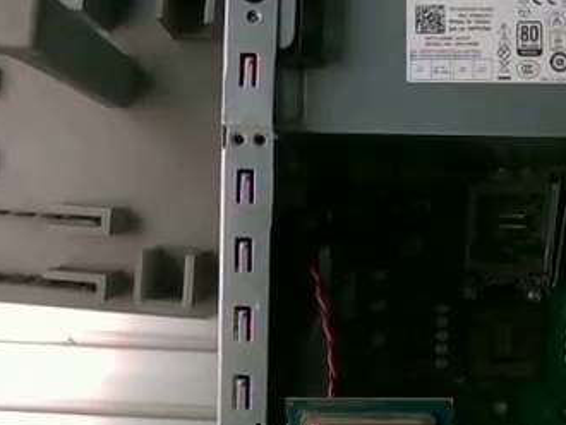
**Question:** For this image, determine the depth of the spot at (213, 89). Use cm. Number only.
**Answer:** 39.0

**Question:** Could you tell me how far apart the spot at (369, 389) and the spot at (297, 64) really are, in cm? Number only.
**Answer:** 20.8

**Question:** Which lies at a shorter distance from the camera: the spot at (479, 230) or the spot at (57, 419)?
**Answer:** spot at (479, 230)

